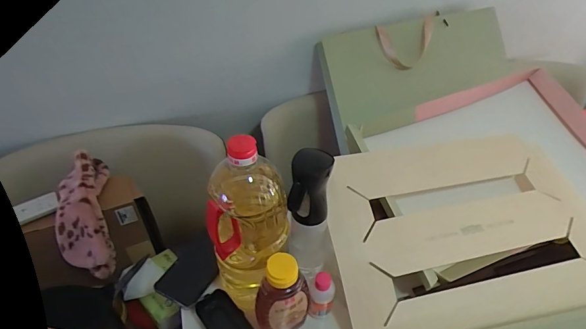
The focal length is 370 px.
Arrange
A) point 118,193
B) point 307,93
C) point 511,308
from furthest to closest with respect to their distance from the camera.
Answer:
1. point 307,93
2. point 118,193
3. point 511,308

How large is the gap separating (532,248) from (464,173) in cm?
14.7

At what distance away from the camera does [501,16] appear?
103.0cm

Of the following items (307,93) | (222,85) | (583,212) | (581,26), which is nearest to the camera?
(583,212)

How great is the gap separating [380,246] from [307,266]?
0.414 feet

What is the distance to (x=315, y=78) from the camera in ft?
2.862

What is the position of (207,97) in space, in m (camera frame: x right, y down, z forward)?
(-0.191, -0.149, 0.831)

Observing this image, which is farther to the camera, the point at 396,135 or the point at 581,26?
the point at 581,26

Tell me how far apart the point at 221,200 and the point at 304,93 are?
50.3 centimetres

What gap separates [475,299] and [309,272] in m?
0.245

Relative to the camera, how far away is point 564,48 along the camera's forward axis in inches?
44.60

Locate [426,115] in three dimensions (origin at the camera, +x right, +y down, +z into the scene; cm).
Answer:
(25.5, -9.4, 71.3)

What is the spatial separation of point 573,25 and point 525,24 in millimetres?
155

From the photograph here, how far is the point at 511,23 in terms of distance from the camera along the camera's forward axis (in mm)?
1060

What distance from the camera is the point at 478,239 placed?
563 millimetres

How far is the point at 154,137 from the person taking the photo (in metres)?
0.816

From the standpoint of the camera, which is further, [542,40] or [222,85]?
[542,40]

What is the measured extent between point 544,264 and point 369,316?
10.72 inches

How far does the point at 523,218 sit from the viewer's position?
58.4 cm

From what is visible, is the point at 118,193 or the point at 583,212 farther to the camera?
the point at 118,193

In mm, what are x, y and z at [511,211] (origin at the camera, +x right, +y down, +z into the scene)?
(345, 74, 589)

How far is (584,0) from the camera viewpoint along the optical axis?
1023mm

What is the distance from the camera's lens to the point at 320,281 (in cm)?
52.4
